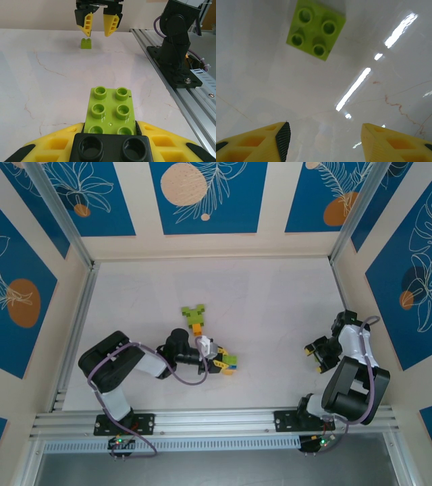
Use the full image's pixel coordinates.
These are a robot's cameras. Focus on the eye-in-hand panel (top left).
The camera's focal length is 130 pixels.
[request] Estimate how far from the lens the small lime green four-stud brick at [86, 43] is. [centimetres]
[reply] 39.9 centimetres.
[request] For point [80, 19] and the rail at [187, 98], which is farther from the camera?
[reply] Point [80, 19].
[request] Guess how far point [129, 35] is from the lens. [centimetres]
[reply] 52.8 centimetres.
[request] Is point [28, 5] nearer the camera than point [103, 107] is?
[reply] Nope.
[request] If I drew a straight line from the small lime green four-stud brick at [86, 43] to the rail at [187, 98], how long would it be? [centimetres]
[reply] 30.1 centimetres.
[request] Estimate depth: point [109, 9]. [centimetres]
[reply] 32.2 centimetres.
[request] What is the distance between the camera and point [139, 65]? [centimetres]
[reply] 34.7 centimetres.
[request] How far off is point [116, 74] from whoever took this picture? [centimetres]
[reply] 30.9 centimetres.
